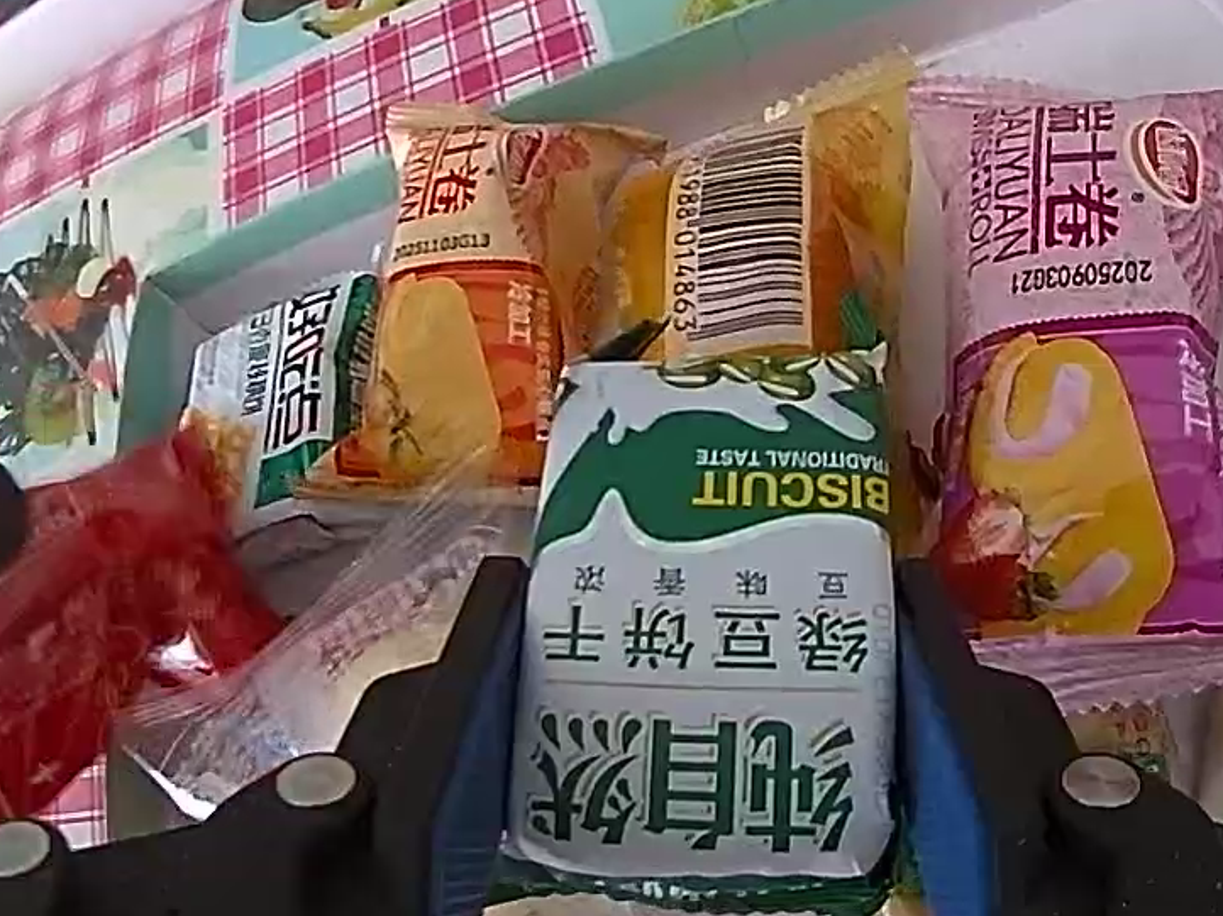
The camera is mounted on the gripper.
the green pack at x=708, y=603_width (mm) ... 38
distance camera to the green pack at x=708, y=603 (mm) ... 104
